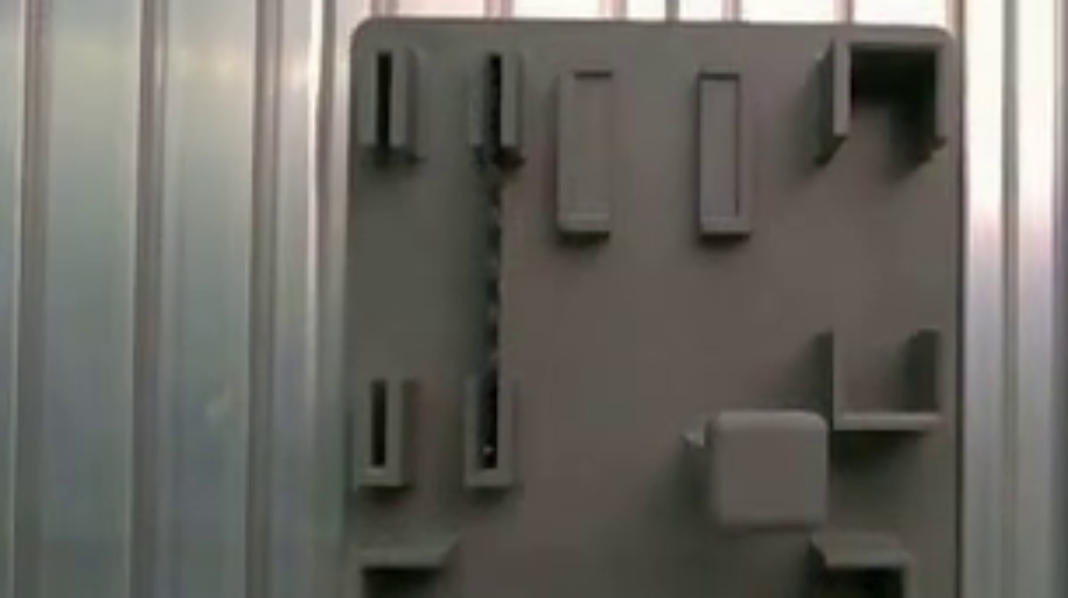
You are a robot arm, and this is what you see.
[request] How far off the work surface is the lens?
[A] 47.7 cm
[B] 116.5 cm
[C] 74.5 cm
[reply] [A]
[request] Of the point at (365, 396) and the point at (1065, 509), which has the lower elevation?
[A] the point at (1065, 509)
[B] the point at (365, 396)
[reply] [A]
